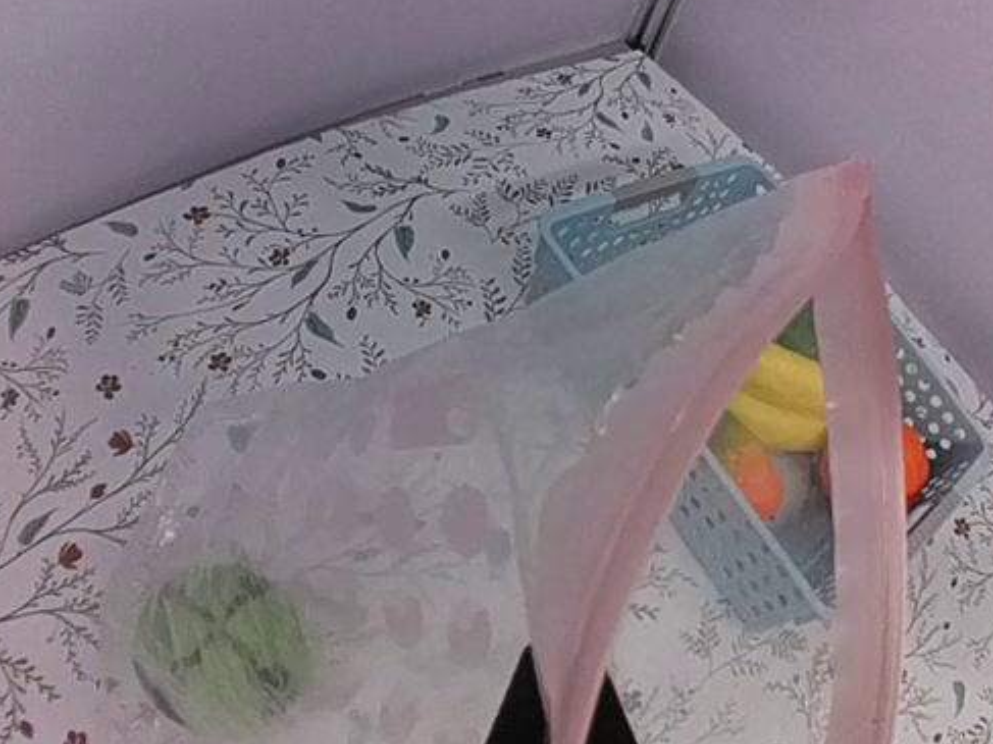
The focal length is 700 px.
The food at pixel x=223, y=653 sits 266 mm from the gripper's fingertips.
